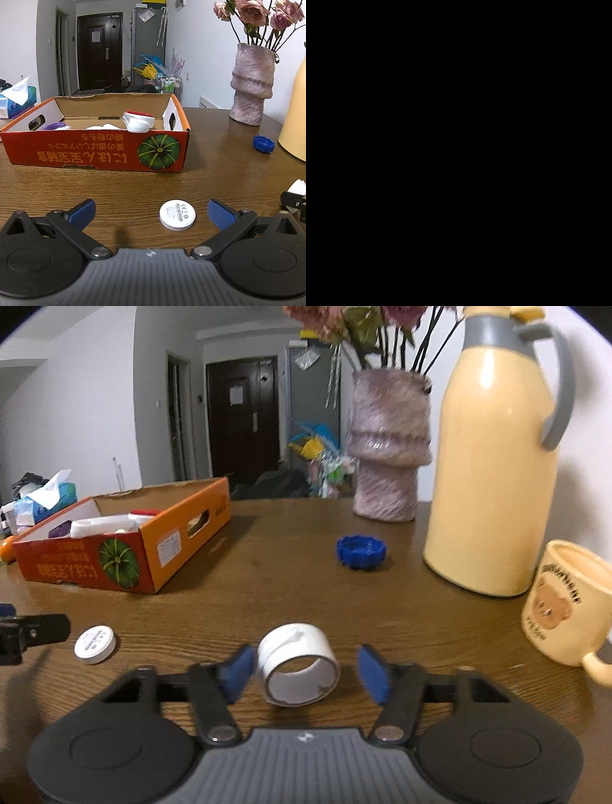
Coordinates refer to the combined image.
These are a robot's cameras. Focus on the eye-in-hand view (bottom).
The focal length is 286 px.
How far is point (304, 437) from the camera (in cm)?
244.2
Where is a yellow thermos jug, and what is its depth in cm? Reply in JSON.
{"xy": [494, 467], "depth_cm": 19.6}
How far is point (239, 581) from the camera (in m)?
0.282
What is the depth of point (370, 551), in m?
0.296
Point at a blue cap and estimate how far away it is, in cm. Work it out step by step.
Position in the image: (362, 551)
Endpoints: (335, 549), (386, 555)
Apparent size = √((386 - 335)² + (555 - 549)²) = 51 px
Real size ≈ 5.3 cm
Distance from the camera = focal length × real size / apparent size = 286 × 5.3 / 51 = 29.7 cm
